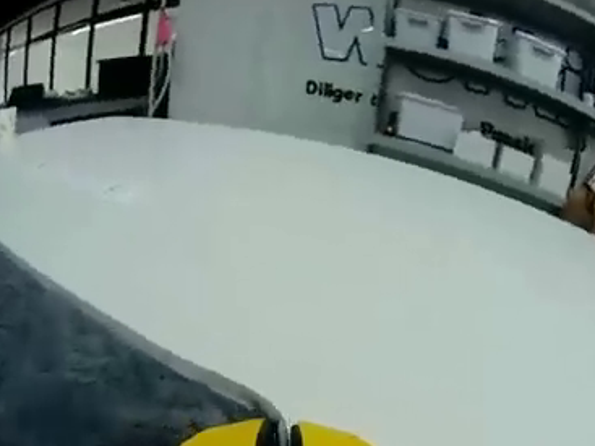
Along the camera's viewing axis, the spot at (467, 229) is 38.8 cm out.
Of the spot at (357, 372) and the spot at (320, 263), the camera is closer to the spot at (357, 372).
In this image, the spot at (412, 68) is behind the spot at (188, 373) by roughly 203.6 cm.
Between the spot at (18, 291) and the spot at (391, 78), the one lying at greater depth is the spot at (391, 78).
